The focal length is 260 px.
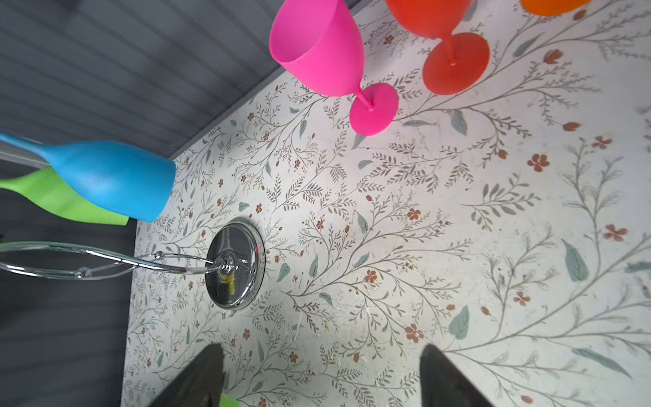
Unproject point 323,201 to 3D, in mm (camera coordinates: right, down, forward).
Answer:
(-4, -2, 404)

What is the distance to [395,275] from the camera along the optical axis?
0.320 meters

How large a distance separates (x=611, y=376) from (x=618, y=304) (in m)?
0.052

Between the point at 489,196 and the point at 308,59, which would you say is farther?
the point at 489,196

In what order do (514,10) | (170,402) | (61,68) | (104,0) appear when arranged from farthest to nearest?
(61,68) > (104,0) > (514,10) > (170,402)

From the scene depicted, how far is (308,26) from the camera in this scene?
0.292 meters

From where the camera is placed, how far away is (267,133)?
51.2 centimetres

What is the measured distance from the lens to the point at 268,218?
464 millimetres

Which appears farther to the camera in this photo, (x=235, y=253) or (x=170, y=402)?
(x=235, y=253)

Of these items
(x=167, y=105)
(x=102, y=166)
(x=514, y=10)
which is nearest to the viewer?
(x=102, y=166)

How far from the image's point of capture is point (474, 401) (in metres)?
0.068

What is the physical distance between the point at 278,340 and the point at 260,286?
86 millimetres

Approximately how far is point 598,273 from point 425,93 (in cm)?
24.5

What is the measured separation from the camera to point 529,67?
11.29 inches

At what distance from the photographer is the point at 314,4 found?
27.6 centimetres

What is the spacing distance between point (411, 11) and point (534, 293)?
10.24 inches

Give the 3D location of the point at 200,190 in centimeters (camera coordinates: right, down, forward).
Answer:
(-28.9, -2.7, 60.7)

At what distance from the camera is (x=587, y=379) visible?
0.217 metres

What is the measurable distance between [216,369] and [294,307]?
0.326m

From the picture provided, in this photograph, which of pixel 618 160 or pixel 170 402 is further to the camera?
pixel 618 160

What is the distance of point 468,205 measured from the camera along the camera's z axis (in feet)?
0.958

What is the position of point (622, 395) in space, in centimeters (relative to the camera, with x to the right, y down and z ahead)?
(22.7, 13.8, 20.6)

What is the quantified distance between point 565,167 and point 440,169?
0.360 ft
